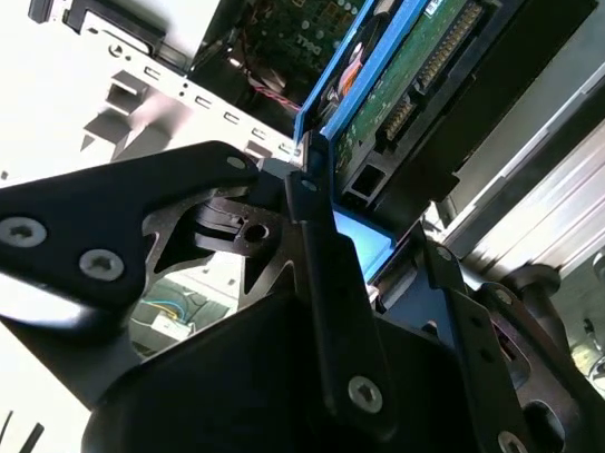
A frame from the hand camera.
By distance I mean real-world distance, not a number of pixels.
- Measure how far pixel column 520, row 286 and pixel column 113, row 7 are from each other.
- ~0.562 m
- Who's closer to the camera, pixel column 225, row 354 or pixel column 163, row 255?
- pixel column 225, row 354
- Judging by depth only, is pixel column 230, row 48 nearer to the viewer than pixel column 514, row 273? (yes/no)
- yes
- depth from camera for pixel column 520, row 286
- ~0.585 m
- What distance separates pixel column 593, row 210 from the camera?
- ~0.524 m
